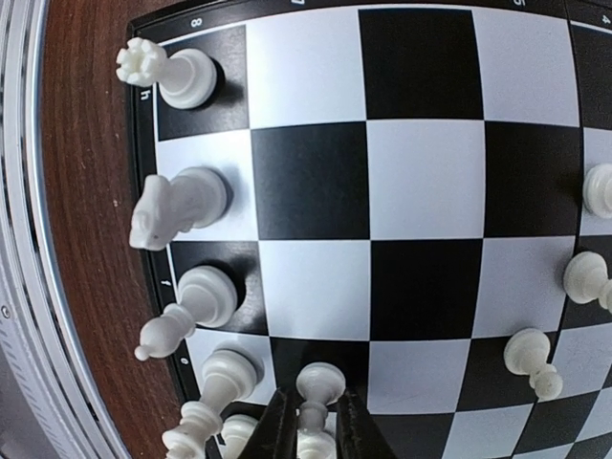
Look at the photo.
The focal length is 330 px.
| range to the white pawn | 91 mm |
| wrist image vertical delta from the gripper's centerline to the white pawn | 7 mm up |
| fingertip-to-board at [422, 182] displacement | 27 mm right, 65 mm up, 16 mm forward |
